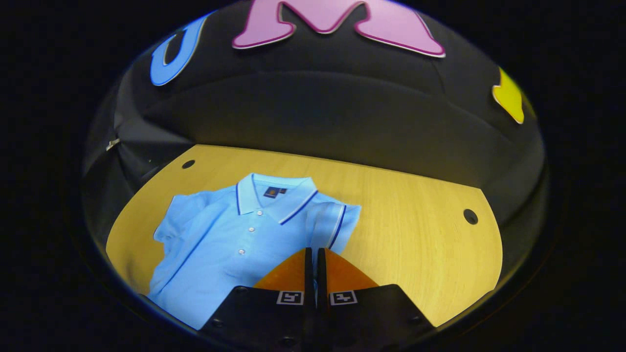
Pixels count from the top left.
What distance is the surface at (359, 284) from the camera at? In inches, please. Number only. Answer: 2.9
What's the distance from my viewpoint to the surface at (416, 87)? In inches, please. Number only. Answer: 7.3
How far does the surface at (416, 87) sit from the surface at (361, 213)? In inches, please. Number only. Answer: 11.1
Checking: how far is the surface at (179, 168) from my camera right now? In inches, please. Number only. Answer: 15.0
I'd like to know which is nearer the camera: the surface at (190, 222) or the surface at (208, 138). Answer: surface at (190, 222)
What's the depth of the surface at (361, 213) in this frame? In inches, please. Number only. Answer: 10.3
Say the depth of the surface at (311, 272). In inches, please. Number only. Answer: 3.7
